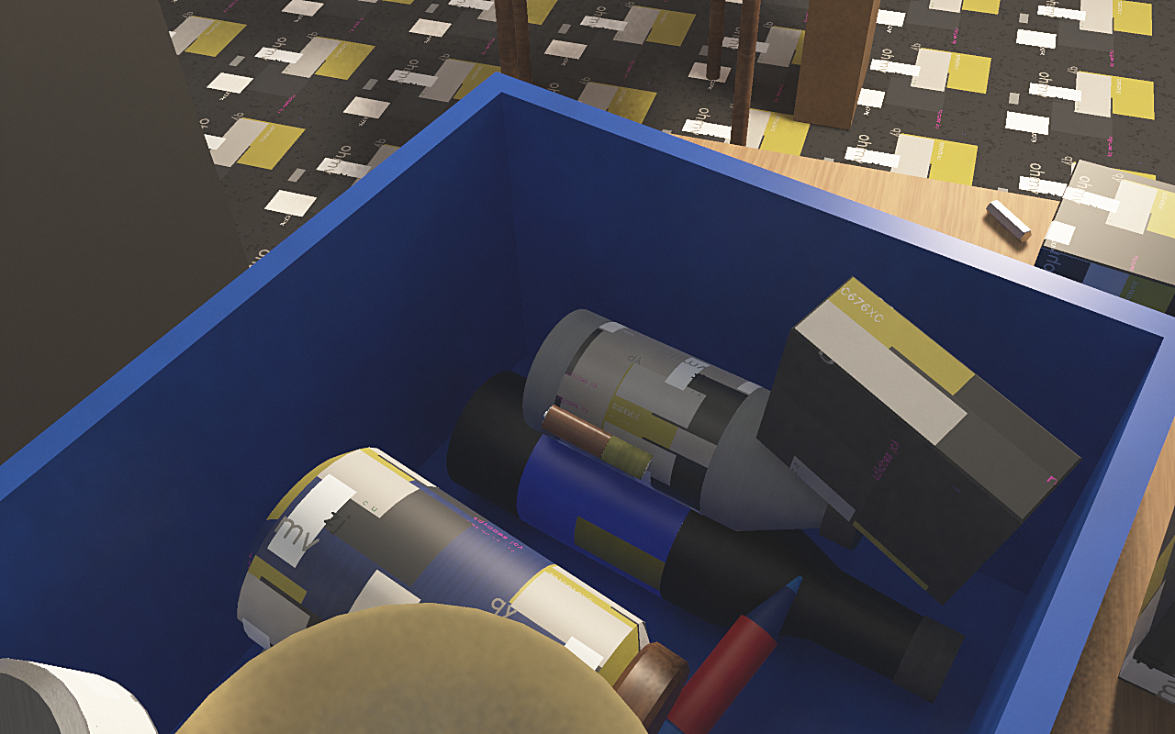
Question: 58 cm — is the box near 906,439 closer than that to the camera?
Answer: yep

Question: Please tell me the depth of the battery near 596,441 as seen from the camera. [centimeters]
Answer: about 41.8 cm

Question: Range to point 465,88, in centimeters?
Answer: about 220.3 cm

